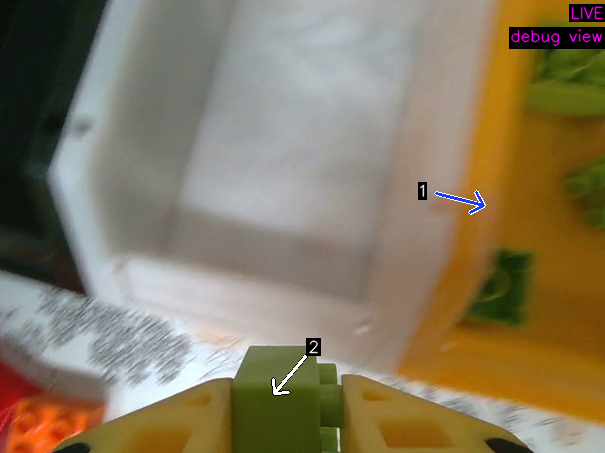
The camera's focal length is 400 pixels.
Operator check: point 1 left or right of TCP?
Right

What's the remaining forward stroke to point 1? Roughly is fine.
3cm

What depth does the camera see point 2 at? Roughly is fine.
8cm

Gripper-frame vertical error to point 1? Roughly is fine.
Up by 4cm

